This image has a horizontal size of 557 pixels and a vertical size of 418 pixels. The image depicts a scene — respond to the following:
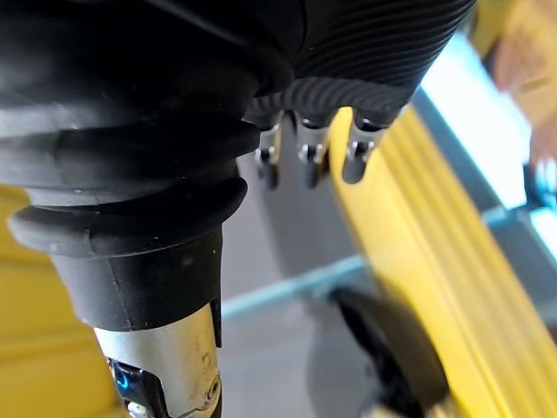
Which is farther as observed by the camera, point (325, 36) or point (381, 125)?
point (381, 125)

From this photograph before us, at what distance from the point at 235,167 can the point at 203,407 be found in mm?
94

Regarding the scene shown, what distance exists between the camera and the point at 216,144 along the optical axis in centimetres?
6.3

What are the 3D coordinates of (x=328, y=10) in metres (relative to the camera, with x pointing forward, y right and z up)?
(0.067, 0.012, 0.047)

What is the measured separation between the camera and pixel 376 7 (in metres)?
0.070

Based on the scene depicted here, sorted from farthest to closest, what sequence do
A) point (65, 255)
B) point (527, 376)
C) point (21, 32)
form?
point (527, 376) → point (65, 255) → point (21, 32)

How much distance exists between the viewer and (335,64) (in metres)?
0.088

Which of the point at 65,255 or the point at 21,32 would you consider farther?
the point at 65,255

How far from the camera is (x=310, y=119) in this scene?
14.8 centimetres

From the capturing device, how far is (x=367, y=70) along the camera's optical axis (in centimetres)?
9.2

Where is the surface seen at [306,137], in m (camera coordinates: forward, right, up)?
(0.166, 0.017, 0.043)

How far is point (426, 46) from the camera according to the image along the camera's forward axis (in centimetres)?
8.4

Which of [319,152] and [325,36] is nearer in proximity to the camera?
[325,36]

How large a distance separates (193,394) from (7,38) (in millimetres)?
106

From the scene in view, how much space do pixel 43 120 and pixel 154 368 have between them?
75 mm

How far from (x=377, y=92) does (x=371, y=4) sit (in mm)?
38

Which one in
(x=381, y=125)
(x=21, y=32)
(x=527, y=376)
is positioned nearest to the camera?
(x=21, y=32)

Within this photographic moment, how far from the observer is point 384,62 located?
8.9 centimetres

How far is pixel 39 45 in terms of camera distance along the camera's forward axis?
0.042 meters

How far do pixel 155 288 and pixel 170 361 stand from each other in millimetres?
30

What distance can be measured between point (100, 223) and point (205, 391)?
0.244 ft

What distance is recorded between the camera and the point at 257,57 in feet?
0.207

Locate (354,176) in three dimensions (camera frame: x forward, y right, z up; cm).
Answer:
(18.2, 5.0, 2.1)
